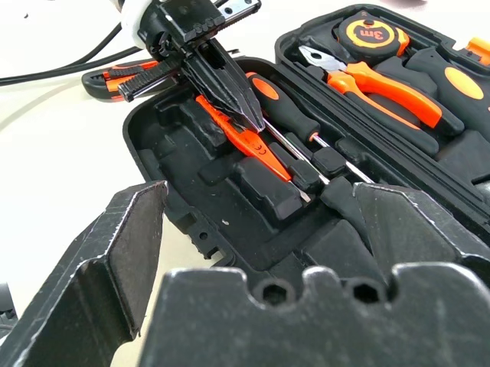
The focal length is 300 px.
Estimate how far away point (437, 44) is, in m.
0.27
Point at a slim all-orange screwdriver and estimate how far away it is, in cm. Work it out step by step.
Position in the image: (243, 138)
Endpoints: (248, 156), (261, 138)
Span in pixels = √((261 - 248)² + (156 - 138)²) = 22 px
Real span ≈ 1.7 cm
Depth = focal length · real span / span in pixels = 300 · 1.7 / 22 = 23.2 cm
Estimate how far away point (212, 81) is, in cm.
21.2
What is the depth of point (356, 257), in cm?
17.0
